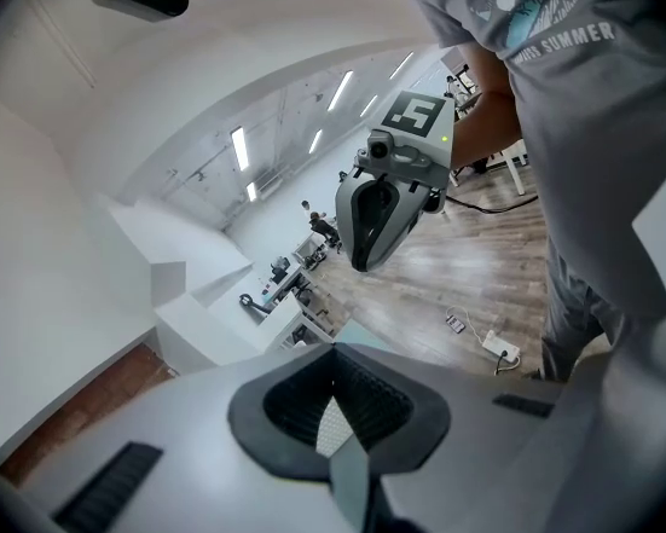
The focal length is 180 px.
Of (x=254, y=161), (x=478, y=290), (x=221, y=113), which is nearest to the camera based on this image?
(x=221, y=113)

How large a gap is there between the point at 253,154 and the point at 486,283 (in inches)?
174.20

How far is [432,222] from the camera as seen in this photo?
2.478m

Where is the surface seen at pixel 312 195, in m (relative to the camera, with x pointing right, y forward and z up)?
(-0.617, 5.212, 2.141)

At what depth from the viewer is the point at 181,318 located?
0.797m

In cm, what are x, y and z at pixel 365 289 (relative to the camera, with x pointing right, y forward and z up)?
(47.0, 259.4, -33.3)

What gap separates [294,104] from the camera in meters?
2.788

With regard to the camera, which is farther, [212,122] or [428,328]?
[428,328]

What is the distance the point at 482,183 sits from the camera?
6.827 feet

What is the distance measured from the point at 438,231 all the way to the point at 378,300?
1215 mm

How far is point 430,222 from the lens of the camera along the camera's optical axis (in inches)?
98.13

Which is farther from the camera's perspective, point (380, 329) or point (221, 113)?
point (380, 329)

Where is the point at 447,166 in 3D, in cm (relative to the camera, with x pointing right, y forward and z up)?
(11.3, 14.7, 9.7)

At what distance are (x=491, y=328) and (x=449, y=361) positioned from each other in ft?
1.177

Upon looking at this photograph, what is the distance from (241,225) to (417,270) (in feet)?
15.964

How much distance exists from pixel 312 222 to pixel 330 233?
1.761 feet

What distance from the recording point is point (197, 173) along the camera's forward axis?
93.04 inches

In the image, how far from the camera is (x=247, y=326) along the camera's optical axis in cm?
190.4

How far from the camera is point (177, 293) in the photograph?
900 mm

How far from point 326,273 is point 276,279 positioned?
1281 millimetres

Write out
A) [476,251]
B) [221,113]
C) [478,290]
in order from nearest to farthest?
[221,113] < [478,290] < [476,251]

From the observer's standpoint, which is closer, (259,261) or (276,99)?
(276,99)

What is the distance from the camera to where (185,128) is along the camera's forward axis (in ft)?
2.397
